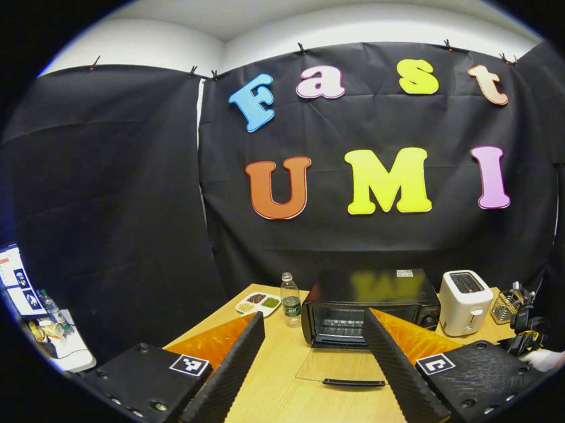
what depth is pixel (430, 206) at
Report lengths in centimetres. 68.1
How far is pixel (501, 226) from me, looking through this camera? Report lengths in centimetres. 52.8
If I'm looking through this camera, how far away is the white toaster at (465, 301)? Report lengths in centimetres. 33.2
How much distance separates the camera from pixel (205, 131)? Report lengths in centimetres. 100.7
